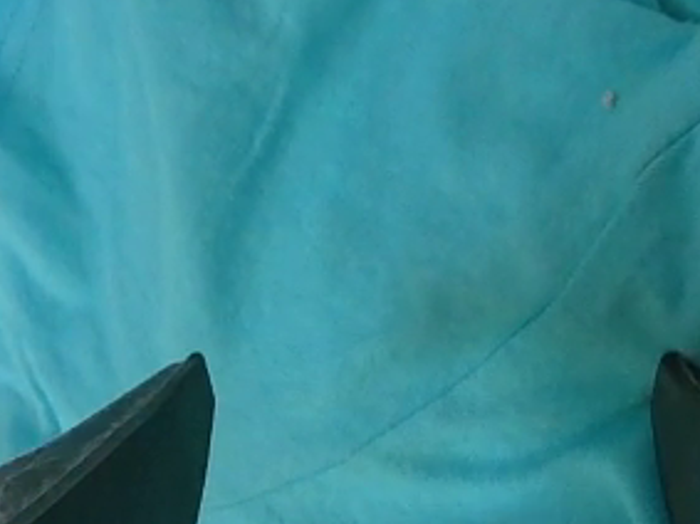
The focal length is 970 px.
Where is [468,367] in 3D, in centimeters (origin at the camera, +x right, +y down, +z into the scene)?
(2.1, 1.8, 16.5)

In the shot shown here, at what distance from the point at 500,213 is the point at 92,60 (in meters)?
0.120

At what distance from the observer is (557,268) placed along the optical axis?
0.499 ft

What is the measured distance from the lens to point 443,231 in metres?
0.165

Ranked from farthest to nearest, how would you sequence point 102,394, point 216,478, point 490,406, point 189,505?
point 102,394
point 216,478
point 490,406
point 189,505

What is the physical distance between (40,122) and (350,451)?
0.125 metres

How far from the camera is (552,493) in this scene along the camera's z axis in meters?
0.157

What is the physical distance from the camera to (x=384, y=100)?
17.2 centimetres

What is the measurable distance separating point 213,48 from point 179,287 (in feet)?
0.164

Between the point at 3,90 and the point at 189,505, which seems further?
the point at 3,90

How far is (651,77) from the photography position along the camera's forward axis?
5.50 inches

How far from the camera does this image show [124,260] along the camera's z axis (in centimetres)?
23.4

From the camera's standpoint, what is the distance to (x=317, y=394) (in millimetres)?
186

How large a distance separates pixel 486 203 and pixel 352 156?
0.099 feet

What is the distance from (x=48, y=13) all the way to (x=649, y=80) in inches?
6.44

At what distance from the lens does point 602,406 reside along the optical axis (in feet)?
0.497

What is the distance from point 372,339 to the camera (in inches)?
6.94

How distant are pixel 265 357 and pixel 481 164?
0.062 m

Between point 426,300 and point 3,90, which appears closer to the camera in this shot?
point 426,300

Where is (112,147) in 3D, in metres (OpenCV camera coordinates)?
(-0.055, -0.027, 0.232)

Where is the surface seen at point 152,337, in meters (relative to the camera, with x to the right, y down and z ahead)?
(-0.044, 0.017, 0.226)

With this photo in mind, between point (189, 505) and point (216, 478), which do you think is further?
point (216, 478)

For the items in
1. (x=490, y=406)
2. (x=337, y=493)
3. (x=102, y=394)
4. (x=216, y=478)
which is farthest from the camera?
(x=102, y=394)
